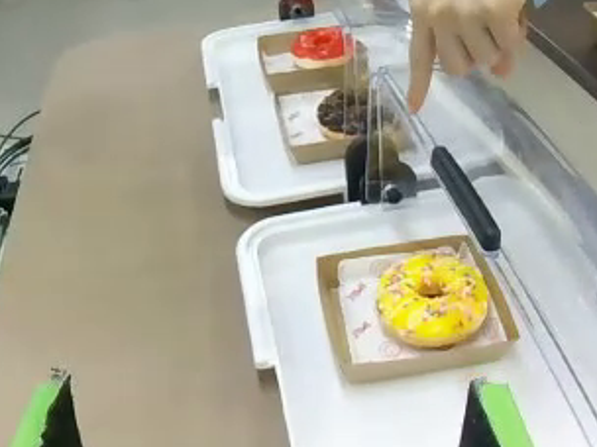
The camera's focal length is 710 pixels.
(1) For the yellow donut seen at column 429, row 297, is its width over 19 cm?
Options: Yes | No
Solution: No
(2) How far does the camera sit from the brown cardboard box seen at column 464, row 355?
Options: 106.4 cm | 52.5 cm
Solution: 52.5 cm
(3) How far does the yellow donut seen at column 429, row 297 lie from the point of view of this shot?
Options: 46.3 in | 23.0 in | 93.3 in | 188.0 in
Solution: 23.0 in
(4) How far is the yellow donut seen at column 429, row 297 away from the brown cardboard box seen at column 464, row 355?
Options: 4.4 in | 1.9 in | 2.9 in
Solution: 2.9 in
